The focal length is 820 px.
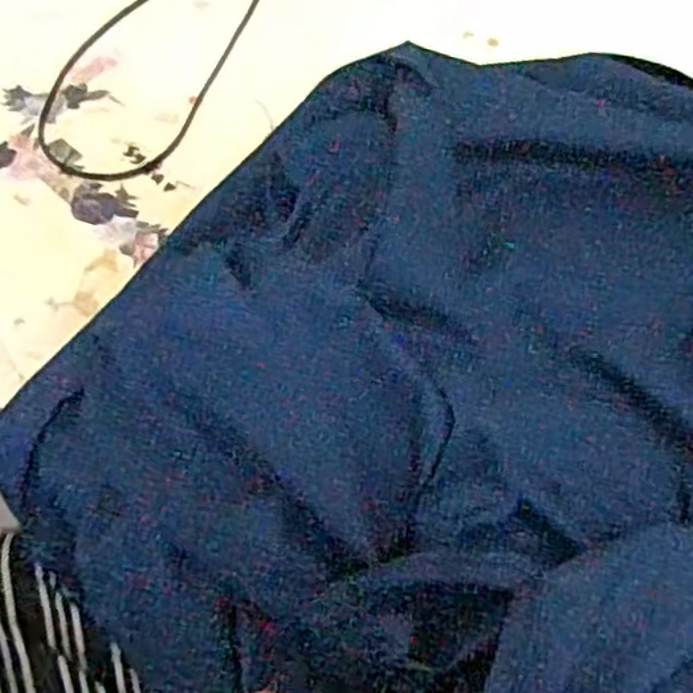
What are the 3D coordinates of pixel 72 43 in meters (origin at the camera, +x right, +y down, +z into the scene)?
(-0.180, -0.202, 0.547)

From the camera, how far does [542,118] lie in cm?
48.1

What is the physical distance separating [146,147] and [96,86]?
6.6cm

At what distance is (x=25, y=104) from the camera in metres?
0.517

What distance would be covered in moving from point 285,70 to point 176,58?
0.235 ft

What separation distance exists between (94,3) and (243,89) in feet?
0.416

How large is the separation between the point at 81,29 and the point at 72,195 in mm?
143

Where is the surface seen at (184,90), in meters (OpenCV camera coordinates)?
(-0.104, -0.166, 0.532)

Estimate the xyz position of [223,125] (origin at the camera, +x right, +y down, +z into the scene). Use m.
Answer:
(-0.077, -0.141, 0.521)

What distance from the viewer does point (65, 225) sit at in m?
0.474

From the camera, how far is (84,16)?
21.98 inches

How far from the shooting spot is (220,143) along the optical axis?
0.514 metres

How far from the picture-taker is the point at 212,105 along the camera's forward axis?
52.9 cm

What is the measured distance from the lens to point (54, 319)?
17.55 inches

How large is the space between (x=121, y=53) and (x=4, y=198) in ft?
0.441

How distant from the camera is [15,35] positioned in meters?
0.543

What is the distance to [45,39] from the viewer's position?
0.544 meters
